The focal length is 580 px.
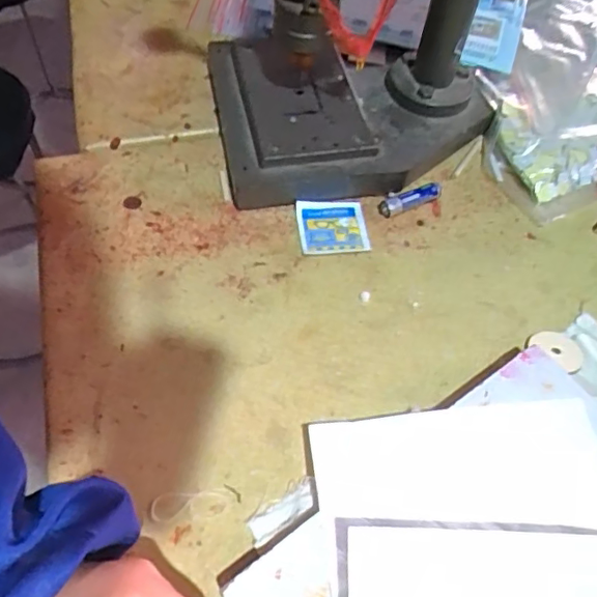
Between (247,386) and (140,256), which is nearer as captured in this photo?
(247,386)

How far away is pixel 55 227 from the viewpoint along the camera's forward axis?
0.40 metres

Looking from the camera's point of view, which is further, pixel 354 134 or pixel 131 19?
pixel 131 19

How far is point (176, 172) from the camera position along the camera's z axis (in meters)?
0.44

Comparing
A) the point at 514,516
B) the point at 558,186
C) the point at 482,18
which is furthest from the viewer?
the point at 482,18

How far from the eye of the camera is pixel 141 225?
0.41 metres

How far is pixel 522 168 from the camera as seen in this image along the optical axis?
45.8 centimetres

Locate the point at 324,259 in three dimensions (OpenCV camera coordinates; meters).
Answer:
(0.019, -0.027, 0.407)

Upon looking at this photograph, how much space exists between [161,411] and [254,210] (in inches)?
6.42

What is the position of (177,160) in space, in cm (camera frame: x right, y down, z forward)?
(-9.4, -10.8, 45.0)

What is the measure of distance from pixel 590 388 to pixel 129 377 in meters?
0.28

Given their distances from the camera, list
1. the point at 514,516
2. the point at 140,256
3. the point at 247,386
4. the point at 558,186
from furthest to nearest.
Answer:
the point at 558,186 > the point at 140,256 > the point at 247,386 > the point at 514,516

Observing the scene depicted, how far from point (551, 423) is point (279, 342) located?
6.54 inches

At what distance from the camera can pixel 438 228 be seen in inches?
16.96

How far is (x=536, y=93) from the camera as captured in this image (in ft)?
1.59

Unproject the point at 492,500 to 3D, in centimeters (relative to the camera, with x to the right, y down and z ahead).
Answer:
(10.0, 10.3, 29.6)

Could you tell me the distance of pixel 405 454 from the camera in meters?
0.31

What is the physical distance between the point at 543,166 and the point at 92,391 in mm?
366

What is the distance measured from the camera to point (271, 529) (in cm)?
30.4

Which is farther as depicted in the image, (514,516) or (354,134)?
(354,134)

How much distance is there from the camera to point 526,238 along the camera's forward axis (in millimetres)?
430

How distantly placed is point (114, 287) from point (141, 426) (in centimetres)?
10.0

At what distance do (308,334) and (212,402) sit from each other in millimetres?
76
